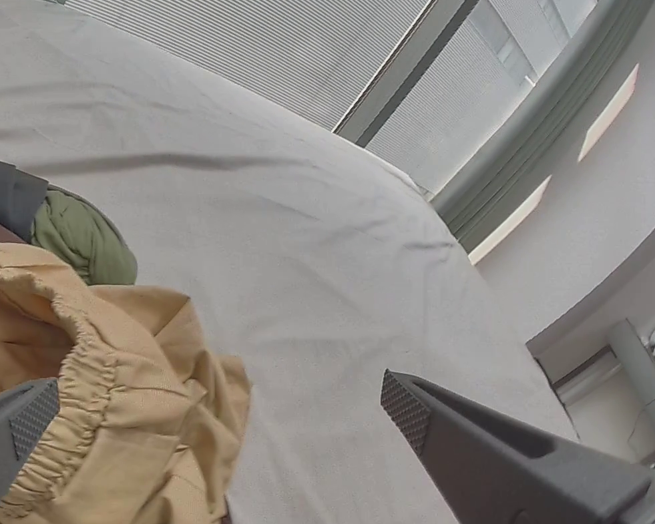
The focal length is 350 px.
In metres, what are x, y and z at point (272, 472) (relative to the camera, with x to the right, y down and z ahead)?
(-0.042, 0.209, 0.321)

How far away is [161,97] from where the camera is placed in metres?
0.631

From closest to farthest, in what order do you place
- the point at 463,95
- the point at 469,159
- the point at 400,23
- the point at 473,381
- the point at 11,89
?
the point at 11,89 < the point at 473,381 < the point at 400,23 < the point at 463,95 < the point at 469,159

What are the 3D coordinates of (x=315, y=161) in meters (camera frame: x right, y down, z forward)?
(-0.027, -0.289, 0.988)

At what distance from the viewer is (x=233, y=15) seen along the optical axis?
3.294 feet

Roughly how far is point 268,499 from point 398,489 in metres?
0.197

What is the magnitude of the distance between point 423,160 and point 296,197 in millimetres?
1290

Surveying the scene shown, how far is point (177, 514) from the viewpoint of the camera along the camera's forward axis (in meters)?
0.175

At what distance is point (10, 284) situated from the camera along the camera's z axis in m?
0.148

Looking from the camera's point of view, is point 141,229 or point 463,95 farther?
point 463,95

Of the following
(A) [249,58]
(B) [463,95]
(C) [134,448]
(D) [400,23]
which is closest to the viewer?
(C) [134,448]

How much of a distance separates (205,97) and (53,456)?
89.2 centimetres

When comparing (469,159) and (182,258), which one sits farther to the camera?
(469,159)

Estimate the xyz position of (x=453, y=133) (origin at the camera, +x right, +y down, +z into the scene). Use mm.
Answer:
(677, -636, 1757)

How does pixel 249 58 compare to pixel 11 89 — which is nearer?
pixel 11 89

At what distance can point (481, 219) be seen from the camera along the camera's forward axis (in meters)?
2.221

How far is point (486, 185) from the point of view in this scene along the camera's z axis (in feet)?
6.511

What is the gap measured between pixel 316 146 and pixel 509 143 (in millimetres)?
1271

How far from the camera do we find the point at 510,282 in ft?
6.920

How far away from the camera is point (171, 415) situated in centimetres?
16.1

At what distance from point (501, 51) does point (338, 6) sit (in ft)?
2.873

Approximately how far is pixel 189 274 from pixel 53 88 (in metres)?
0.410

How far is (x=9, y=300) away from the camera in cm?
18.0
